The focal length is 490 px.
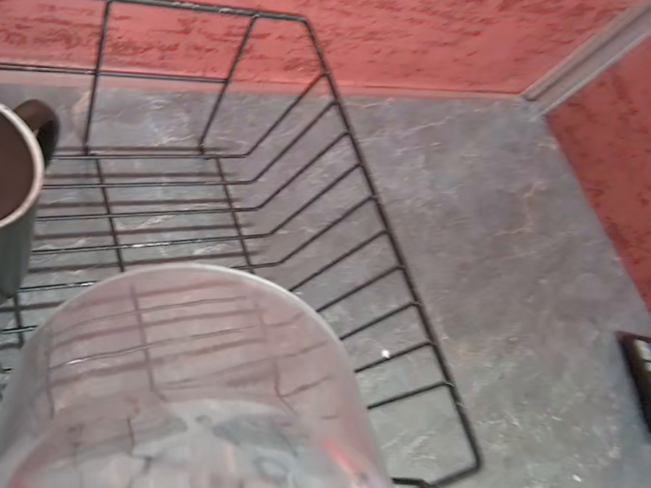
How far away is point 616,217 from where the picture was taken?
857 mm

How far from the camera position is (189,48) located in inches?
18.81

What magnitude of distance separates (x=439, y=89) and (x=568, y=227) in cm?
24.0

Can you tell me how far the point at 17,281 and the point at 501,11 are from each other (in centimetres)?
61.0

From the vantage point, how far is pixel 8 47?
1.228ft

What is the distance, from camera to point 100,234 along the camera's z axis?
357 millimetres

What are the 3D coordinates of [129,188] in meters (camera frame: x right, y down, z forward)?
(-0.166, -0.046, 0.393)

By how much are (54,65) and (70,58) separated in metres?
0.016

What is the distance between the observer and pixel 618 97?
33.39 inches

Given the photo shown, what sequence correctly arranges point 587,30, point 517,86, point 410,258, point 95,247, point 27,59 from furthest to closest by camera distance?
point 517,86 > point 587,30 > point 410,258 > point 27,59 > point 95,247

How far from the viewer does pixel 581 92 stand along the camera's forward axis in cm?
88.0

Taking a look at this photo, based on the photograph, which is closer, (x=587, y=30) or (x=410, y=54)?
(x=410, y=54)

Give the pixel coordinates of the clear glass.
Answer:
(186,442)

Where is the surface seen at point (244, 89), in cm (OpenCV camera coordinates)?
(-8.9, -15.1, 52.7)

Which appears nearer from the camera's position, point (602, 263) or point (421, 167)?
point (421, 167)

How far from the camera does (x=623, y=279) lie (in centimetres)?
77.0

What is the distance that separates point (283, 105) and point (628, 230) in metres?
0.558

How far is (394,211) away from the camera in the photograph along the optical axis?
57.7cm
